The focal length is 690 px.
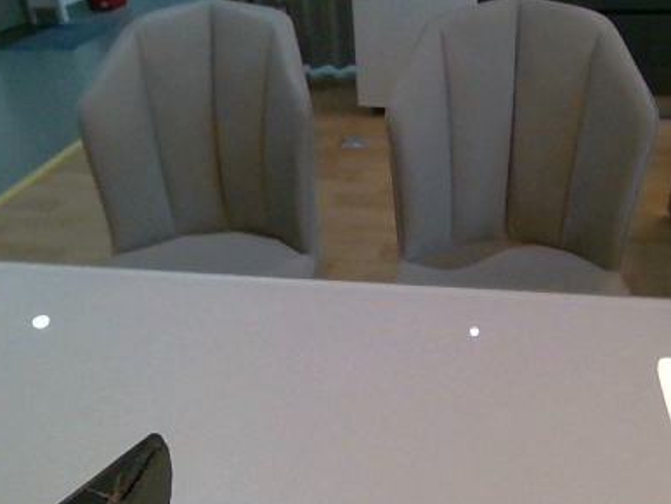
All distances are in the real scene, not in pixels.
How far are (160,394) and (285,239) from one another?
0.736m

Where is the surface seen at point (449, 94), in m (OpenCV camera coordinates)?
(0.201, -0.274, 1.217)

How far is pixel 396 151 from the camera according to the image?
1211 millimetres

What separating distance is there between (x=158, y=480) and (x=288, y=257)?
1280 mm

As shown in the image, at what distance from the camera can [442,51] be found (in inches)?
46.99

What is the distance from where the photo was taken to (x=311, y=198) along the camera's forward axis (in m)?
1.332

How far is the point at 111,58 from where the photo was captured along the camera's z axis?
1271mm

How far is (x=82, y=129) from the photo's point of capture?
129.8 centimetres

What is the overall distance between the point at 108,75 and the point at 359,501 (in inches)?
38.65

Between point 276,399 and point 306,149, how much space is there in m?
0.700

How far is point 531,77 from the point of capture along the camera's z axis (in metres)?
1.185

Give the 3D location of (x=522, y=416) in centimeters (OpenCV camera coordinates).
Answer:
(17.1, 15.0, 60.9)

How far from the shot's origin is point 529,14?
45.63 inches

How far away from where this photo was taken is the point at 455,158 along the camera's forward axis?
49.84 inches

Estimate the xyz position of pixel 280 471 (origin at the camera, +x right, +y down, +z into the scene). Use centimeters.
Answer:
(-4.6, 18.4, 57.0)

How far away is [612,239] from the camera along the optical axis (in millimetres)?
1190

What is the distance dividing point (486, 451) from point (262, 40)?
881mm
